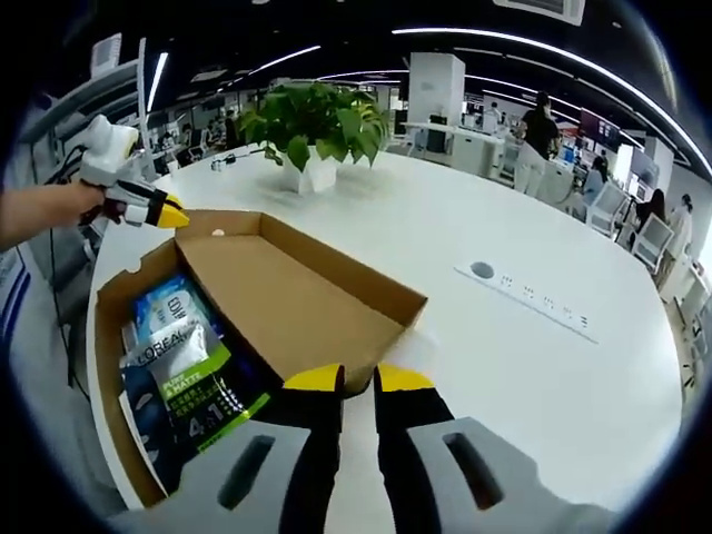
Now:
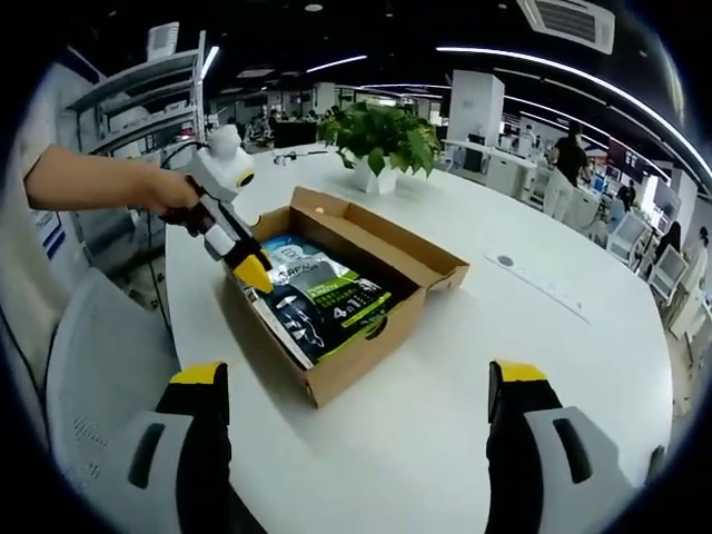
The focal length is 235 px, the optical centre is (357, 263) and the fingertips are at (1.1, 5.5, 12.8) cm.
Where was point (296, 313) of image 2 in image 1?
[149, 423]
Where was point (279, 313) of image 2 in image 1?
[137, 417]
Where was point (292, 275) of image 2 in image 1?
[157, 353]
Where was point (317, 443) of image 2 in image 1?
out of view
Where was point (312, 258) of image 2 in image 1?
[186, 320]
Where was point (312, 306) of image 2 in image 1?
[164, 414]
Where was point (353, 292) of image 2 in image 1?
[217, 389]
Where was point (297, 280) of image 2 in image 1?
[158, 365]
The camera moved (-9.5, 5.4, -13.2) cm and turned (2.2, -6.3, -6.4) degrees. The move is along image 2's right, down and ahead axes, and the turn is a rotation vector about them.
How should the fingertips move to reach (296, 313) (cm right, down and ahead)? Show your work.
In image 1: (149, 423)
Lens distortion: too large to triangulate
Depth ≈ 23.7 cm
Right of the camera ≈ -6.4 cm
Down from the camera ≈ 5.2 cm
Offset = (right, down, depth) - fingertips = (-6.4, 5.2, 23.7) - (1.1, 5.5, 12.8) = (-7.5, -0.3, 10.9) cm
Would the fingertips close on that exact spot? no
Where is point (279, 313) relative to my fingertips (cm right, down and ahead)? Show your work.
In image 1: (137, 417)
Lens distortion: too large to triangulate
Depth ≈ 23.8 cm
Right of the camera ≈ -8.3 cm
Down from the camera ≈ 5.4 cm
Offset = (right, down, depth) - fingertips = (-8.3, 5.4, 23.8) - (1.1, 5.5, 12.8) = (-9.4, -0.1, 11.0) cm
Would the fingertips close on that exact spot? no
